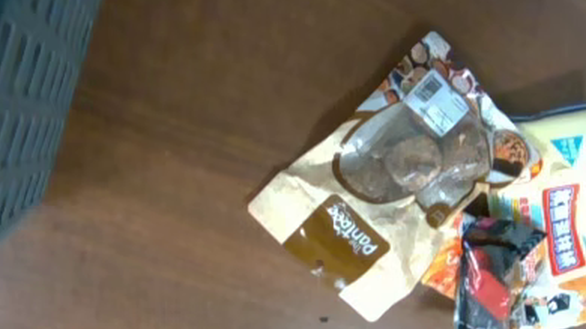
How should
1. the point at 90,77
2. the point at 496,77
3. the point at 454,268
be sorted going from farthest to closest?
the point at 496,77
the point at 454,268
the point at 90,77

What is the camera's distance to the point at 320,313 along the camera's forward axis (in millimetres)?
445

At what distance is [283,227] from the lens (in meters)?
0.421

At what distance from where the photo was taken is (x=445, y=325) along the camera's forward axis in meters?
0.467

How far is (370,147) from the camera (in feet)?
1.398

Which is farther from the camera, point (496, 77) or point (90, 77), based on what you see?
point (496, 77)

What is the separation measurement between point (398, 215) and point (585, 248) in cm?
19.7

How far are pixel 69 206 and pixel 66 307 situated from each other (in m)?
0.085

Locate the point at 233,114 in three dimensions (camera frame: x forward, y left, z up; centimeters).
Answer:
(42.5, 5.1, 4.2)

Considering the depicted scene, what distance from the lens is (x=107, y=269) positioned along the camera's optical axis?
1.352 feet

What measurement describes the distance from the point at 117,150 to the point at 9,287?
0.141m

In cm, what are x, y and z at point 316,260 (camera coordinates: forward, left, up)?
(42.1, -2.1, -8.4)

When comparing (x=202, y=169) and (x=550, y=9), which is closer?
(x=202, y=169)

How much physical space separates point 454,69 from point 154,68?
0.262 metres

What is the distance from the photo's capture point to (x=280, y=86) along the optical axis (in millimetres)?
432

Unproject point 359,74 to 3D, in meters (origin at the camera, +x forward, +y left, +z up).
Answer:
(0.443, -0.061, 0.081)

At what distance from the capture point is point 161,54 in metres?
0.414

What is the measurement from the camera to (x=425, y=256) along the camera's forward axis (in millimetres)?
426

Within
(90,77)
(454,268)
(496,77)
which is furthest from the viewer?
(496,77)

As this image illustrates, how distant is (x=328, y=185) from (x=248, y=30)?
149mm

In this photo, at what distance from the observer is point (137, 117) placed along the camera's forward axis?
412 millimetres

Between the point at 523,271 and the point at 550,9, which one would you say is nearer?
the point at 523,271
